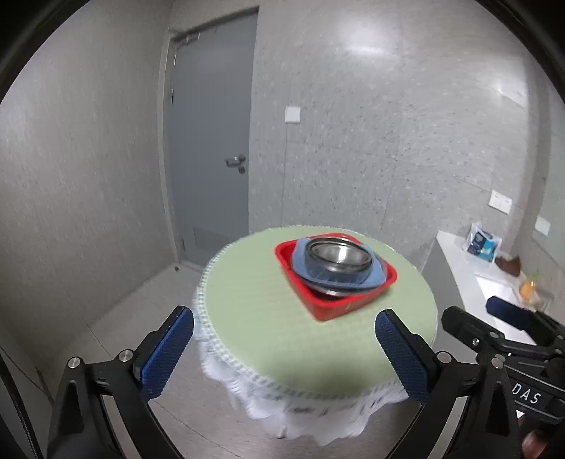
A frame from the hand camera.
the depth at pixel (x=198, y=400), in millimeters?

864 mm

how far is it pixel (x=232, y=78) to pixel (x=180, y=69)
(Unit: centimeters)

48.1 cm

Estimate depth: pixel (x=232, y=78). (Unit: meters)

0.968 m

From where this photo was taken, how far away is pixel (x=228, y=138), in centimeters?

115.4 cm

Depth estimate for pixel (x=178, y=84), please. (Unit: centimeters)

108.0 cm

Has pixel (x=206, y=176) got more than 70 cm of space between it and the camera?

yes

